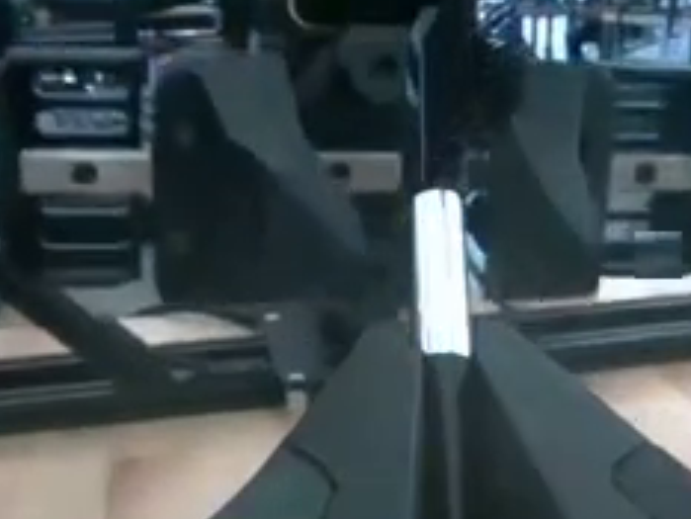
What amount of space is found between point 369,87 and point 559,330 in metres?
0.456

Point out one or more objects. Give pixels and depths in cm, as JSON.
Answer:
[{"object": "thin brush", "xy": [434, 330], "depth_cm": 10.1}]

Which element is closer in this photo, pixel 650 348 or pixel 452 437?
pixel 452 437

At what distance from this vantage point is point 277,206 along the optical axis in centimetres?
19.0

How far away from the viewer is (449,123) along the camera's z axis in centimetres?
24.0

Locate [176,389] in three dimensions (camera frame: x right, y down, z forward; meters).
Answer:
(-0.101, 0.077, 0.580)

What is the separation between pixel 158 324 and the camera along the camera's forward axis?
28.45 inches

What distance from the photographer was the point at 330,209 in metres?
0.176

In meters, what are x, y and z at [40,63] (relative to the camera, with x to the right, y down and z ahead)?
(-0.072, -0.047, 0.226)

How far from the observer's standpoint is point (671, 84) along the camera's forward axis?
0.250 meters

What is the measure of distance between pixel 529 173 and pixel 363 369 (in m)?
0.121

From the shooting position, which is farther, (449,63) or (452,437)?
(449,63)

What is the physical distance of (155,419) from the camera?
576 mm

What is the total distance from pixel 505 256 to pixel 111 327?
393 millimetres

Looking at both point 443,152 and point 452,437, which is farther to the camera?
point 443,152

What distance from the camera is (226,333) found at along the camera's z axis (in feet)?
2.226

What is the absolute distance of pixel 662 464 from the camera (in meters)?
0.073

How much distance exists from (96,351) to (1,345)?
13.2 centimetres
